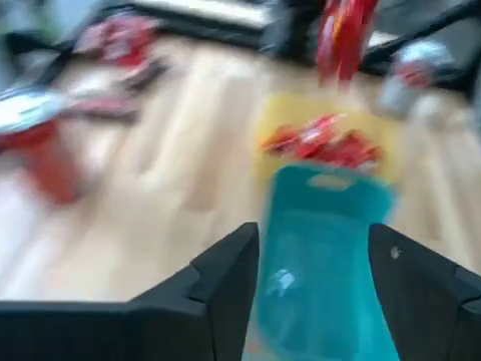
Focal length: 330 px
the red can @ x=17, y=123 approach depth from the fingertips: 7.5 in
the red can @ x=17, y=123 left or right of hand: left
